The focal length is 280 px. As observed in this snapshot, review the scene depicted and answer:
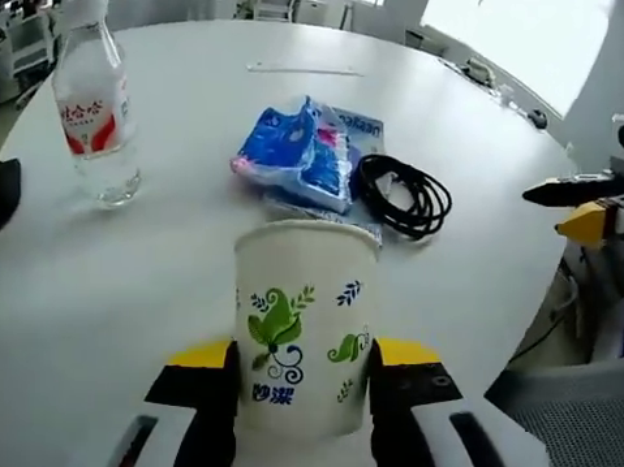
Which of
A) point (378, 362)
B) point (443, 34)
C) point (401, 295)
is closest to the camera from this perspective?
point (378, 362)

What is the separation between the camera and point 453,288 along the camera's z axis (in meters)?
0.23

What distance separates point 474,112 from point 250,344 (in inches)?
34.02

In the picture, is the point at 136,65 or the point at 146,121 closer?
the point at 146,121

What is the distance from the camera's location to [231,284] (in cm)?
18.4

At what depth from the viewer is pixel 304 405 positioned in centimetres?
8.1

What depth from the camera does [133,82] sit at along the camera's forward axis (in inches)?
13.11

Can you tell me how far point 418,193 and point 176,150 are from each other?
26.8 centimetres

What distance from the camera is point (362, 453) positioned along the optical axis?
131 mm

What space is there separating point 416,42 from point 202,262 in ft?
8.30

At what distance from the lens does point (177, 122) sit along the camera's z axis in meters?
0.28

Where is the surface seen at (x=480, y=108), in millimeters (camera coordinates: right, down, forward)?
(571, -412, 730)

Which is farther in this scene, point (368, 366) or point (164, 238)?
point (164, 238)

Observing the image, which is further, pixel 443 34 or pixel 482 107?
pixel 443 34

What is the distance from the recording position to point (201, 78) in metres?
0.37

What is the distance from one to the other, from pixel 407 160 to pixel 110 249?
0.35m

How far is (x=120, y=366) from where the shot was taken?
0.13m

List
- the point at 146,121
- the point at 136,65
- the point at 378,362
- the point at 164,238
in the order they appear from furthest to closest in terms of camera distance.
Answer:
the point at 136,65 > the point at 146,121 > the point at 164,238 > the point at 378,362

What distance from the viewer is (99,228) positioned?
177mm

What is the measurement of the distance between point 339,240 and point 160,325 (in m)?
0.13

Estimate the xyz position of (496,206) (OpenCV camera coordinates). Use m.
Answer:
(0.280, -0.038, 0.346)

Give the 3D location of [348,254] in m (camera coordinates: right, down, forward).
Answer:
(0.013, 0.008, 0.099)

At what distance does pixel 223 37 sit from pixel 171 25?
11.80 inches
